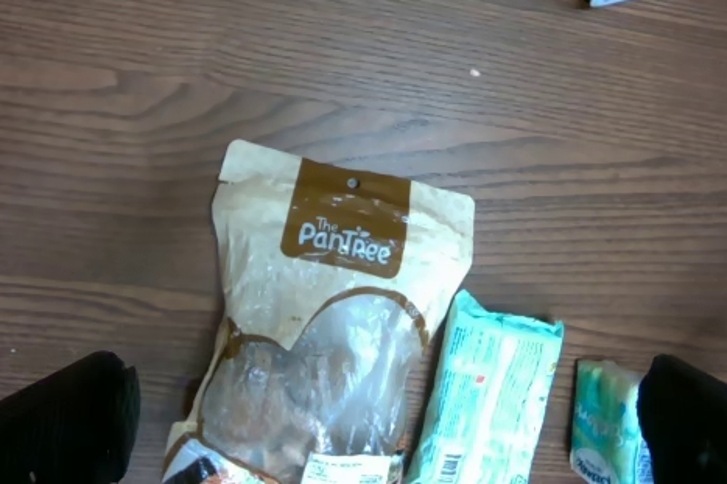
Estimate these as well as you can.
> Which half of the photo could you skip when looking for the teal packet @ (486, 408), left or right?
Left.
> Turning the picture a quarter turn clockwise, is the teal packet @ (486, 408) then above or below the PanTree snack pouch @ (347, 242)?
Below.
